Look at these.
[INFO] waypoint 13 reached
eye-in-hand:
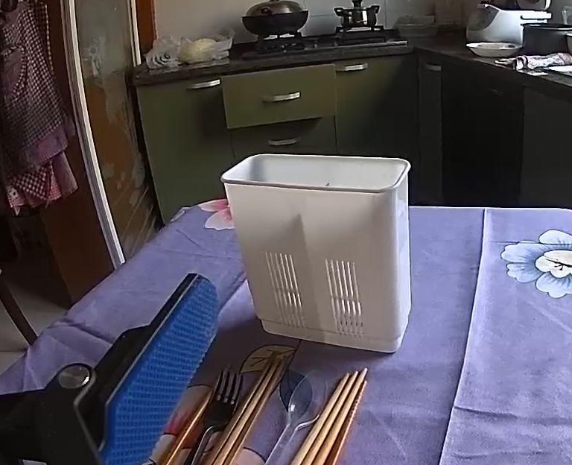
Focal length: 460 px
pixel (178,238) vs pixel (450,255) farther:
pixel (178,238)
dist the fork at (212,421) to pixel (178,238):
34.2 centimeters
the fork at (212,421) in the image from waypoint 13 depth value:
34.8 centimeters
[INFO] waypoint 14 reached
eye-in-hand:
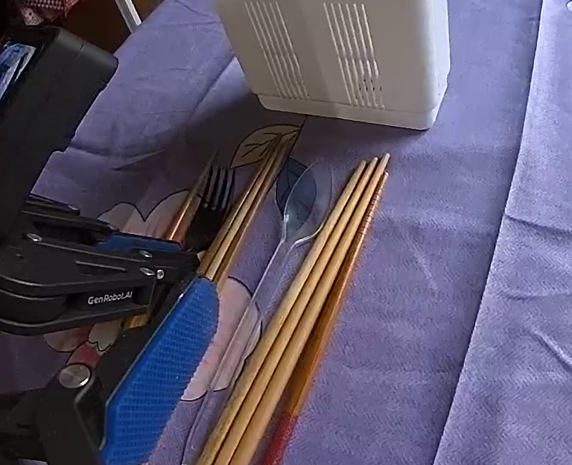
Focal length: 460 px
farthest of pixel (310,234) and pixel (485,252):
pixel (310,234)
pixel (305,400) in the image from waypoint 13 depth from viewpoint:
35.6 centimeters
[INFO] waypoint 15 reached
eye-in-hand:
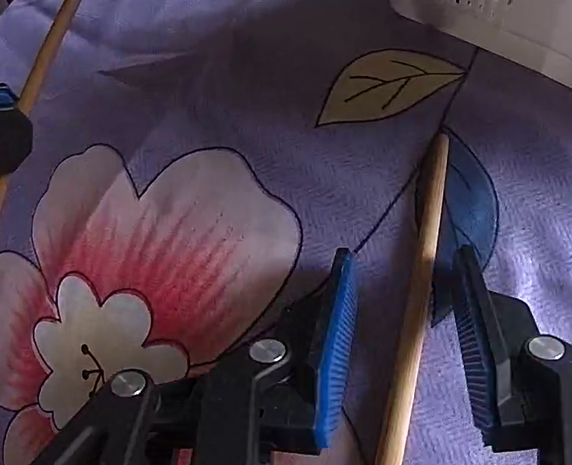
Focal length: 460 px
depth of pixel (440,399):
11.9 centimeters
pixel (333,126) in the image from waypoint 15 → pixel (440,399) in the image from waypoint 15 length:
9.4 centimeters
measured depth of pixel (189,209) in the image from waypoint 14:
30.6 centimeters
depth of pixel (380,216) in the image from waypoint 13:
31.8 centimeters
